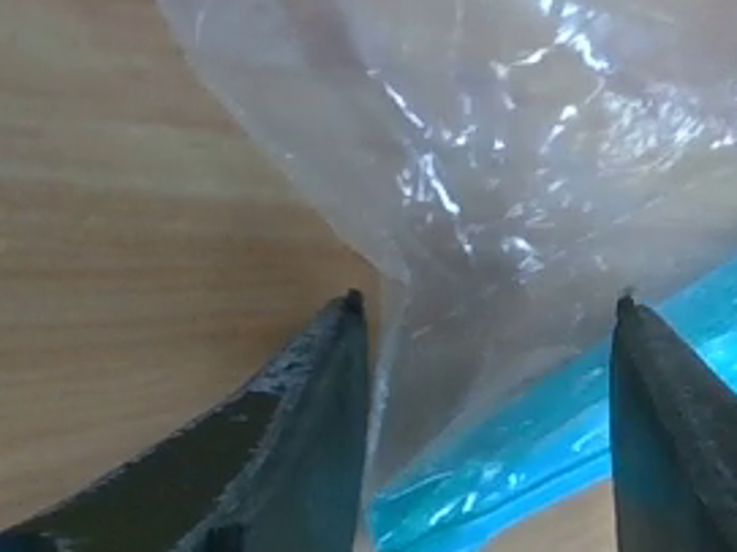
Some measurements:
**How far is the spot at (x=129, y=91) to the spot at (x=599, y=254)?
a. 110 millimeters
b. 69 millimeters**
b.

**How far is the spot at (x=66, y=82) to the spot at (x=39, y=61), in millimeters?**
4 millimeters.

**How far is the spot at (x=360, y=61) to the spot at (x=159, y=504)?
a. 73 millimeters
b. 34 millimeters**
a.

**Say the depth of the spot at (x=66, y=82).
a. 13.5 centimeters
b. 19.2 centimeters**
a.

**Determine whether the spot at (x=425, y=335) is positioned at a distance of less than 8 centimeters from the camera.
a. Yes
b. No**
b.

